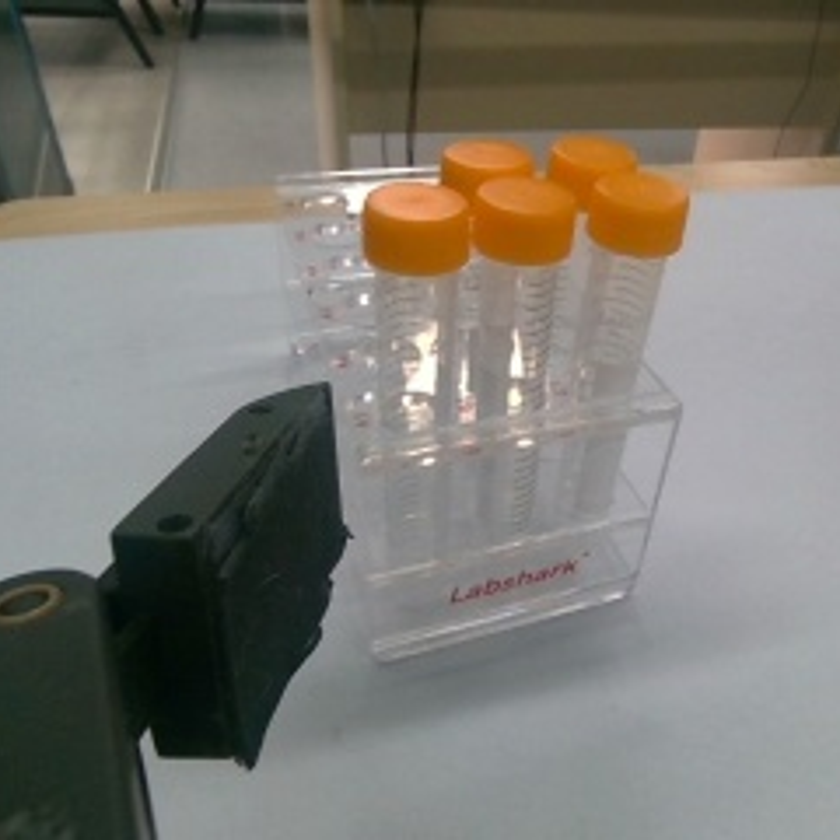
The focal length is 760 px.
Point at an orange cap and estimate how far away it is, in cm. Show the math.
Position in the image: (418, 239)
Edge pixels: (365, 229), (467, 229)
Span in the image = 467 - 365 = 102 px
True span ≈ 1.9 cm
Distance from the camera = focal length * true span / span in the image = 760 * 1.9 / 102 = 14.2 cm
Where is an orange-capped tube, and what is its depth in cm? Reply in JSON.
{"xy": [481, 162], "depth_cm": 16.3}
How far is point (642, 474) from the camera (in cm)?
26.7
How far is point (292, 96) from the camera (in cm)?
275.5
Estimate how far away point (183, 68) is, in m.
2.95
